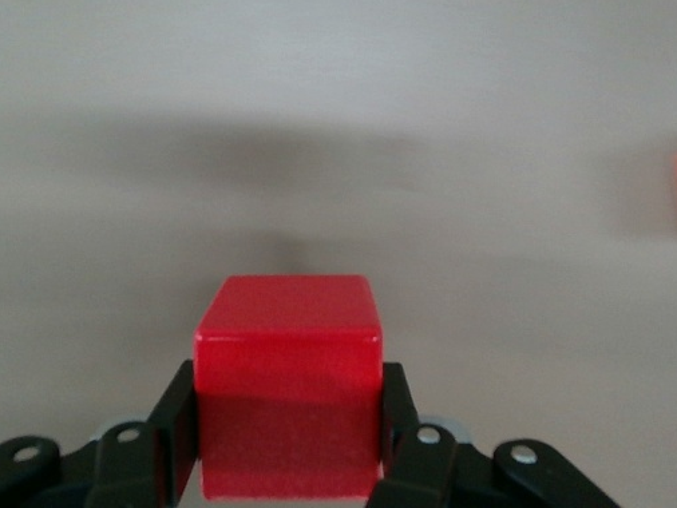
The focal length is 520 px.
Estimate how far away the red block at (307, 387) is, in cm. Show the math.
Physical span ≈ 4.9 cm
Opposite edges: (196, 387), (380, 387)
Apparent span = 380 - 196 = 184 px
Depth = focal length × physical span / apparent span = 520 × 4.9 / 184 = 13.8 cm
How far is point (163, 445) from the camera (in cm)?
12.0
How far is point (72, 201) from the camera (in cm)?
27.1
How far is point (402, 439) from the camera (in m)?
0.11
